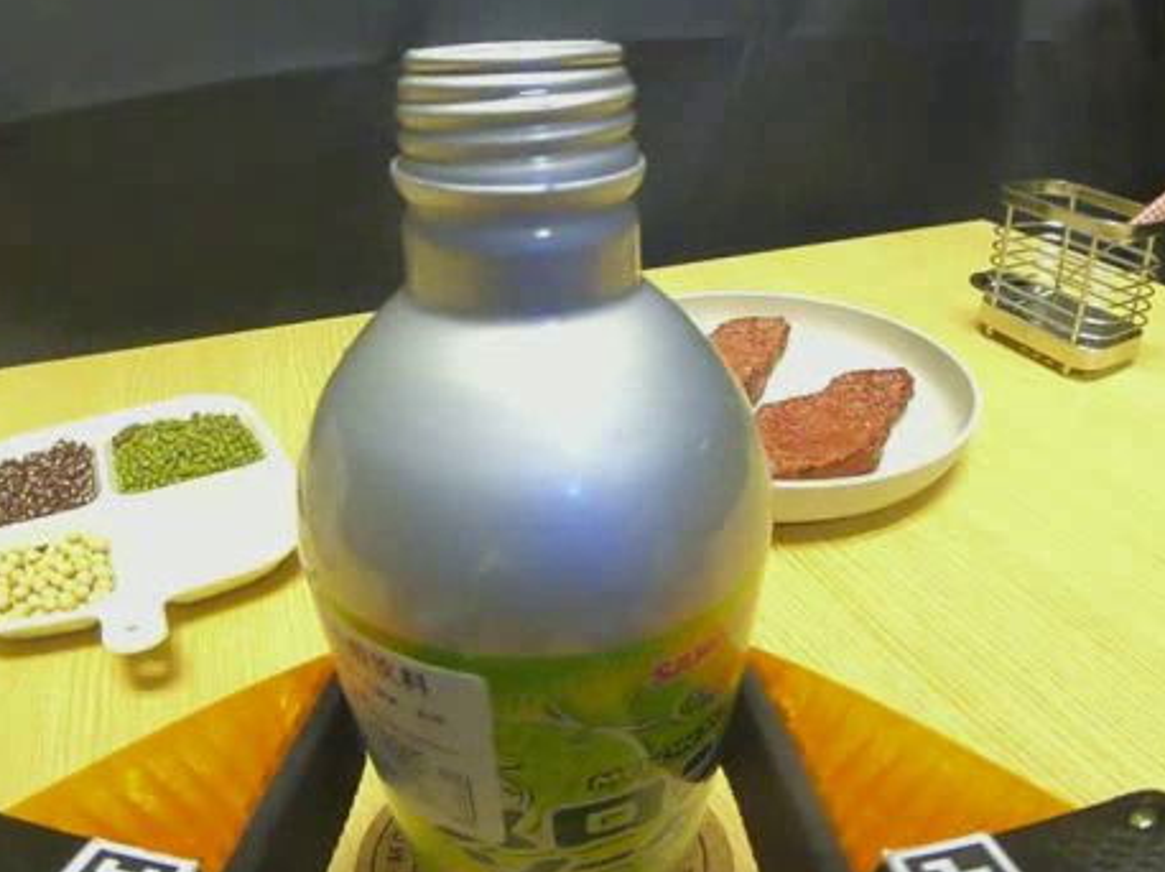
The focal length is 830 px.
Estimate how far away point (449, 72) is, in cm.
8.5
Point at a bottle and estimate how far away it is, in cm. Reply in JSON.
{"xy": [536, 475], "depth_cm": 8.3}
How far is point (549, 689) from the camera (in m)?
0.09
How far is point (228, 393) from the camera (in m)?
0.42
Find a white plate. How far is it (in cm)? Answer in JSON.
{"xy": [842, 340], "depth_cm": 41.7}
